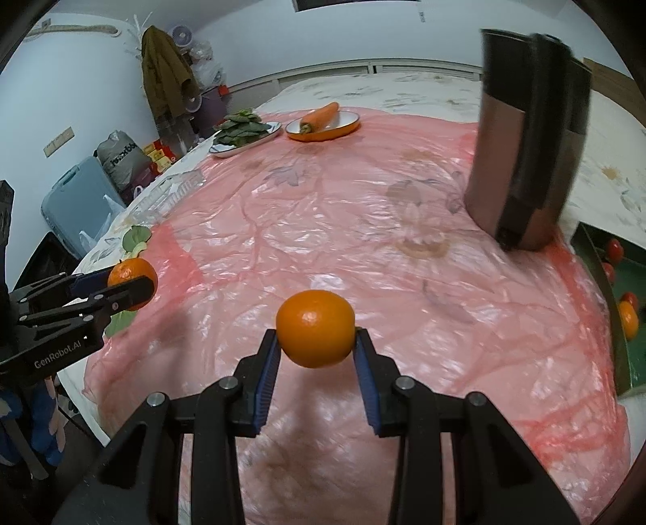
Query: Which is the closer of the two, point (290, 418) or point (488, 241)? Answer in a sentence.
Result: That's point (290, 418).
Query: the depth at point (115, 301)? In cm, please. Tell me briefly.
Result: Estimated at 12.0 cm.
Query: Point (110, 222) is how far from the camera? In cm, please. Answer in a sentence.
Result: The depth is 101.6 cm.
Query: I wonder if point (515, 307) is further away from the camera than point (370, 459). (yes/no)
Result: yes
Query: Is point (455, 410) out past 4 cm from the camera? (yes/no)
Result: yes
